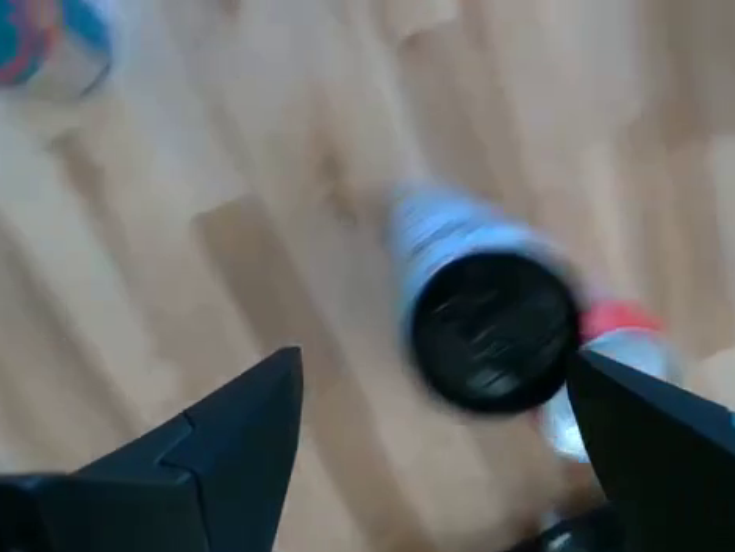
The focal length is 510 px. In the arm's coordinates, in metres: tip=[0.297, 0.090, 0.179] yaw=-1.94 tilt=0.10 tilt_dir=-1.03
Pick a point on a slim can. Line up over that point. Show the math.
Slim can: pixel (7, 44)
Where the gripper would land: (430, 313)
Offset right in the picture ≈ -0.137 m
Offset up in the picture ≈ 0.078 m
Picture right, in the arm's axes = (cos(yaw), sin(yaw)) = (cos(-1.94), sin(-1.94)) = (-0.361, -0.933)
Picture up, in the arm's axes = (-sin(yaw), cos(yaw)) = (0.933, -0.361)
Move = offset right × picture right + offset up × picture up = -0.137 × (-0.361, -0.933) + 0.078 × (0.933, -0.361) = (0.122, 0.100) m
Target = tip + move = (0.297, 0.090) + (0.122, 0.100) = (0.419, 0.190) m
Length of the move = √(0.122² + 0.100²) = 0.158 m
Lined up to begin with (within 0.02 m)? 0.158 ≥ 0.02, so no
